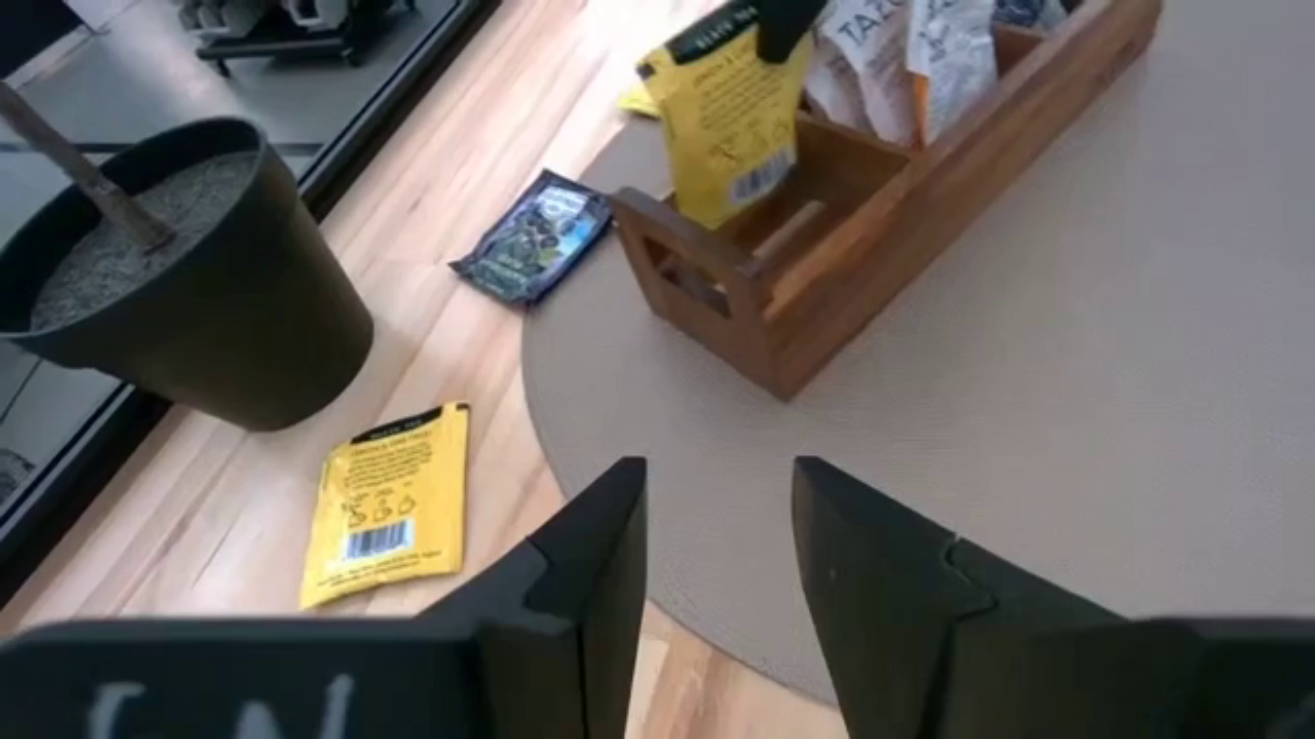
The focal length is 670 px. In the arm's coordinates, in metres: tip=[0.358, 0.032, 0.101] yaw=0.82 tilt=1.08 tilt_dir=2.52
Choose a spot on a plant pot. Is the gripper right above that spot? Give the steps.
Plant pot: pixel (239, 335)
Where the gripper would land: (792, 681)
Error right in the picture: about -0.192 m
Error up in the picture: about 0.123 m
Picture right, in the arm's axes = (cos(yaw), sin(yaw)) = (cos(0.82), sin(0.82)) = (0.682, 0.731)
Picture up, in the arm's axes = (-sin(yaw), cos(yaw)) = (-0.731, 0.682)
Move = error right * picture right + error up * picture up = -0.192 * (0.682, 0.731) + 0.123 * (-0.731, 0.682) = (-0.221, -0.056) m
New position = tip + move = (0.358, 0.032) + (-0.221, -0.056) = (0.137, -0.024) m
Length of the move = sqrt((-0.221)^2 + (-0.056)^2) = 0.228 m
Lined up (within 0.02 m)? 0.228 >= 0.02, so no
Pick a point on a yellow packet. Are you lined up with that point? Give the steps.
Yellow packet: pixel (391, 510)
Where the gripper would land: (792, 681)
Error right in the picture: about -0.143 m
Error up in the picture: about 0.070 m
Picture right, in the arm's axes = (cos(yaw), sin(yaw)) = (cos(0.82), sin(0.82)) = (0.682, 0.731)
Picture up, in the arm's axes = (-sin(yaw), cos(yaw)) = (-0.731, 0.682)
Move = error right * picture right + error up * picture up = -0.143 * (0.682, 0.731) + 0.070 * (-0.731, 0.682) = (-0.149, -0.057) m
New position = tip + move = (0.358, 0.032) + (-0.149, -0.057) = (0.209, -0.025) m
Length of the move = sqrt((-0.149)^2 + (-0.057)^2) = 0.160 m
Lined up (within 0.02 m)? 0.160 >= 0.02, so no
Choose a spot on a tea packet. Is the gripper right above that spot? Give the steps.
Tea packet: pixel (952, 44)
Where the gripper would land: (792, 681)
Error right in the picture: about 0.088 m
Error up in the picture: about 0.183 m
Picture right, in the arm's axes = (cos(yaw), sin(yaw)) = (cos(0.82), sin(0.82)) = (0.682, 0.731)
Picture up, in the arm's axes = (-sin(yaw), cos(yaw)) = (-0.731, 0.682)
Move = error right * picture right + error up * picture up = 0.088 * (0.682, 0.731) + 0.183 * (-0.731, 0.682) = (-0.074, 0.189) m
New position = tip + move = (0.358, 0.032) + (-0.074, 0.189) = (0.284, 0.221) m
Length of the move = sqrt((-0.074)^2 + 0.189^2) = 0.203 m
Lined up (within 0.02 m)? 0.203 >= 0.02, so no
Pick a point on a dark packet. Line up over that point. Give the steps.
Dark packet: pixel (541, 237)
Where the gripper would land: (792, 681)
Error right in the picture: about -0.094 m
Error up in the picture: about 0.208 m
Picture right, in the arm's axes = (cos(yaw), sin(yaw)) = (cos(0.82), sin(0.82)) = (0.682, 0.731)
Picture up, in the arm's axes = (-sin(yaw), cos(yaw)) = (-0.731, 0.682)
Move = error right * picture right + error up * picture up = -0.094 * (0.682, 0.731) + 0.208 * (-0.731, 0.682) = (-0.216, 0.073) m
New position = tip + move = (0.358, 0.032) + (-0.216, 0.073) = (0.142, 0.105) m
Length of the move = sqrt((-0.216)^2 + 0.073^2) = 0.228 m
Lined up to begin with (within 0.02 m)? 0.228 >= 0.02, so no
